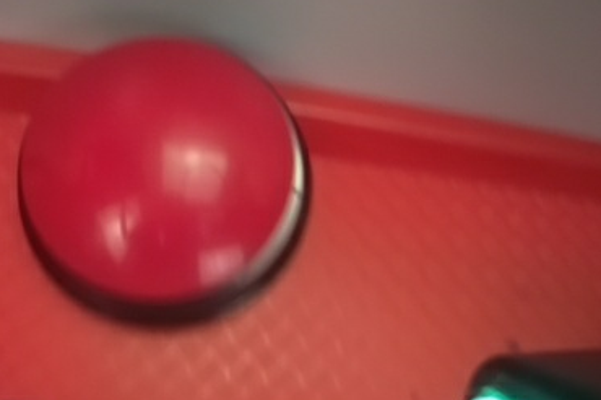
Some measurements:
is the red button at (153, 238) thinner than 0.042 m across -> no
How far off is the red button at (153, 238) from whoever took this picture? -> 128 mm
